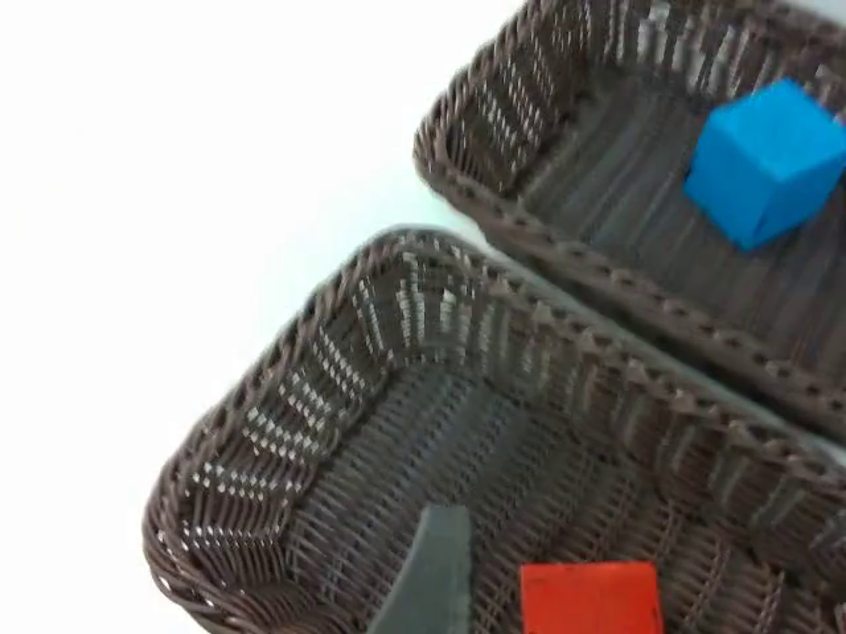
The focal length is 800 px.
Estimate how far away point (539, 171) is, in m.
0.437
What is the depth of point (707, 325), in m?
0.335
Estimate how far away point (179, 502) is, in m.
0.323
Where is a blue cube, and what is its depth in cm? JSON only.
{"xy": [767, 159], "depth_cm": 36.5}
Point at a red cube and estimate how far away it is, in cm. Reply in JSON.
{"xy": [588, 601], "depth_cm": 29.6}
